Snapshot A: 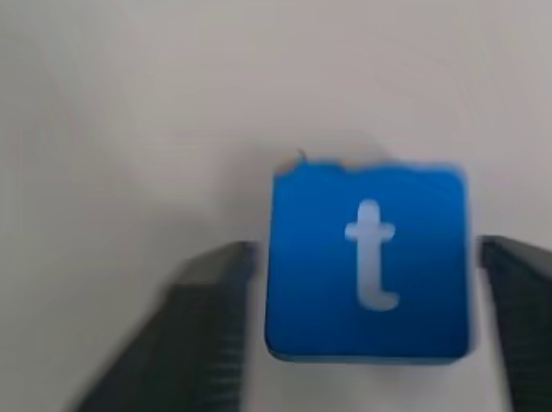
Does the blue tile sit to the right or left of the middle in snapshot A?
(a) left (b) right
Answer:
(b) right
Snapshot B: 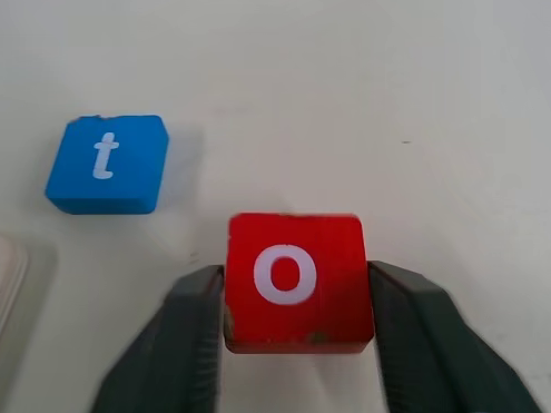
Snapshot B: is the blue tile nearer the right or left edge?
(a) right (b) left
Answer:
(b) left
